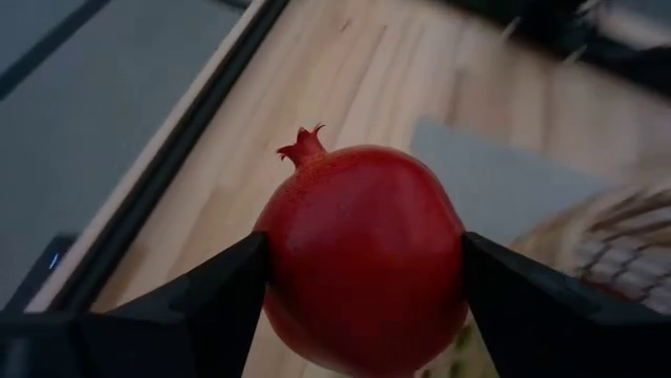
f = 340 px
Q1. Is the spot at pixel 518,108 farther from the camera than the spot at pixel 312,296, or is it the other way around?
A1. I'd go with the spot at pixel 518,108.

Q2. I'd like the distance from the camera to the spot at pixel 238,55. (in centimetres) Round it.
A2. Looks like 39cm.

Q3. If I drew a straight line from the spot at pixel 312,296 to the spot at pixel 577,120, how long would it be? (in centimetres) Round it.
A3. Best guess: 53cm.

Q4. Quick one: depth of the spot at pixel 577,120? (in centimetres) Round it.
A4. Its depth is about 47cm.

